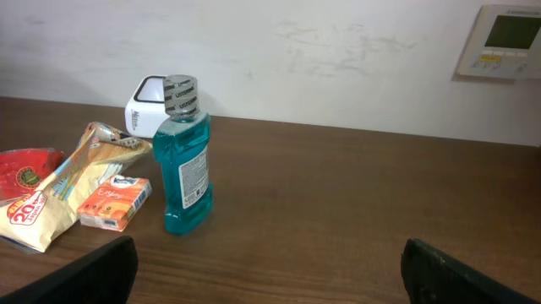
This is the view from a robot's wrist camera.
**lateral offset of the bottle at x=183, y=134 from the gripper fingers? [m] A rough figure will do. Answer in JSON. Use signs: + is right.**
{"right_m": -0.08}

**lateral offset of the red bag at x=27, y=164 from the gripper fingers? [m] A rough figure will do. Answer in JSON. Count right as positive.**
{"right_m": -0.29}

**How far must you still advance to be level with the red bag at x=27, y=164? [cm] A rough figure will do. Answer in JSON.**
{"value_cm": 22}

